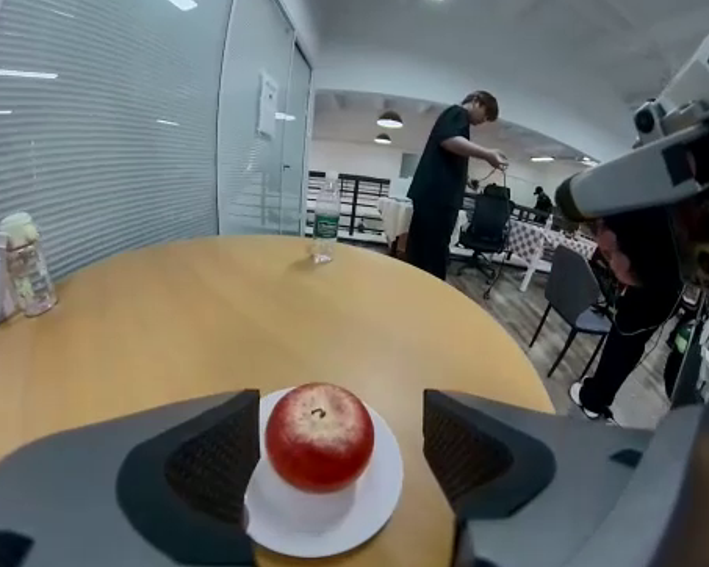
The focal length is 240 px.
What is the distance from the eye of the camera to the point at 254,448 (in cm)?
7.7

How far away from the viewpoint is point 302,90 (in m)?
2.15

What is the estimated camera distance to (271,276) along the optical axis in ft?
1.63

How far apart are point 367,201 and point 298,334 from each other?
143.23 inches

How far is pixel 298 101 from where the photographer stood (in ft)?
6.89

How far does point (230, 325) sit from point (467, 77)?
12.816 feet

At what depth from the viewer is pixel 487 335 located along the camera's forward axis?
1.270ft

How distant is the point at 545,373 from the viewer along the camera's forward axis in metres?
1.38

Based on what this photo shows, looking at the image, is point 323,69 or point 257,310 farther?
point 323,69

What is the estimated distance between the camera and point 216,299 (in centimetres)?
38.4

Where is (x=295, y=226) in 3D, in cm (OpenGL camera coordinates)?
(-73.5, 71.2, -282.2)

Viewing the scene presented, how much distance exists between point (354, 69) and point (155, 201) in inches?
119.59

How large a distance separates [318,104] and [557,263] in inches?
183.72

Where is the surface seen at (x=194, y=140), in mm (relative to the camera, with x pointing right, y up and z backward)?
(-736, 672, -863)

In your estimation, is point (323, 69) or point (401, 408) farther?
point (323, 69)

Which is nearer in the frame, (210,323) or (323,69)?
(210,323)

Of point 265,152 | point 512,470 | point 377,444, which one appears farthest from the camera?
point 265,152

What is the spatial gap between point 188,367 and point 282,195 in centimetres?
226.5

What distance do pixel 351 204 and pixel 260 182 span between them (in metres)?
2.01

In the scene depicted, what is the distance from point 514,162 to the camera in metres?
4.43

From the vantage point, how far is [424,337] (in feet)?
1.20

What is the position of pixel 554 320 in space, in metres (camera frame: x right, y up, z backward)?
(2.125, -0.388, -2.084)

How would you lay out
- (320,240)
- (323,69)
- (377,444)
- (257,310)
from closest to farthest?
(377,444)
(257,310)
(320,240)
(323,69)
